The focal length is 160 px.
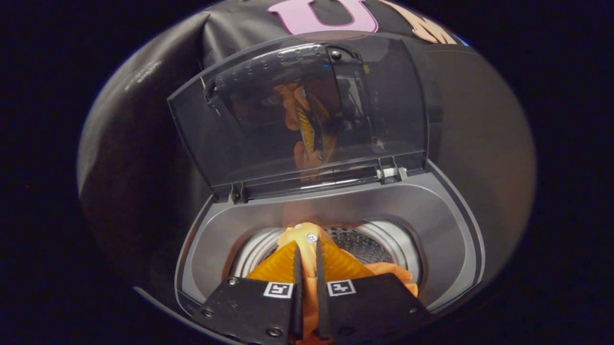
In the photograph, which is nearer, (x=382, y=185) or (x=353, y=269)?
(x=353, y=269)

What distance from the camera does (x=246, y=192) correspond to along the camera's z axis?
211mm

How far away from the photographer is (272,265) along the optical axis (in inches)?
3.56

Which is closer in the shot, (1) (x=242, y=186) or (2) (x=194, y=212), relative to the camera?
(1) (x=242, y=186)

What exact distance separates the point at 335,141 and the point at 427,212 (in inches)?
6.04

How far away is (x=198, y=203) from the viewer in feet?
0.926

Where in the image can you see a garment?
[307, 235]

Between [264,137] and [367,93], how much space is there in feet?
0.487

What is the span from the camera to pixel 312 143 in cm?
20.5

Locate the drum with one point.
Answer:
(369, 242)

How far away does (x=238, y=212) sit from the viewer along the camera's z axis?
0.658ft

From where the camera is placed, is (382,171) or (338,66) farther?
(382,171)

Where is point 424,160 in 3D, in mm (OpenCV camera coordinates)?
(147, -27, 166)

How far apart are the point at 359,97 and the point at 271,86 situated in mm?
104

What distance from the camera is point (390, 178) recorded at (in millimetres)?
174

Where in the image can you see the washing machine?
(432,225)

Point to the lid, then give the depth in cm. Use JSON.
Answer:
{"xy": [240, 134], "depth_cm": 19.1}

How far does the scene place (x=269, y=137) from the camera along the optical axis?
19.8 centimetres

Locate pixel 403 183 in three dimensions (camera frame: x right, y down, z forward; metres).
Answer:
(0.104, 0.006, 0.158)

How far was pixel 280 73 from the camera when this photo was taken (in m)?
0.136

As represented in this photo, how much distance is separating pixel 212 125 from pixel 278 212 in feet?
0.549
